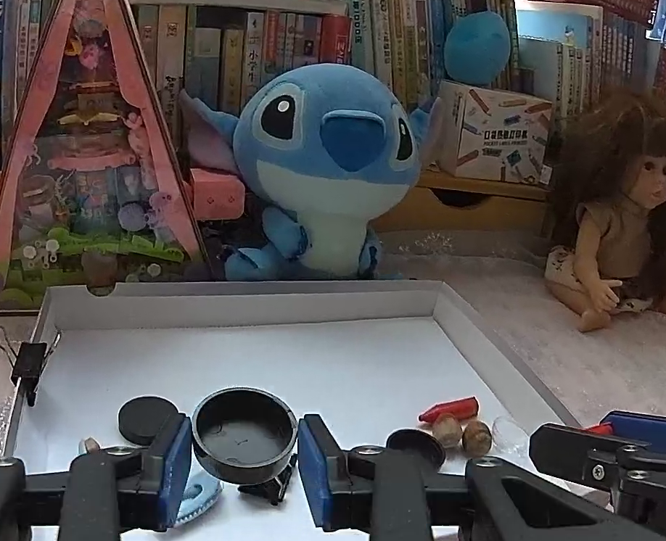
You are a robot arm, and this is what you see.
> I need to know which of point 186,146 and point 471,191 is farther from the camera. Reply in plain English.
The more distant is point 471,191.
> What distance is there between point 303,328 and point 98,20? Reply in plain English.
That's roughly 25.7 centimetres.
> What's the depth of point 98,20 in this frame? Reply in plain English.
Somewhere near 29.2 centimetres.
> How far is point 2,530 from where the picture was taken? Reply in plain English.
Depth: 6.6 centimetres.
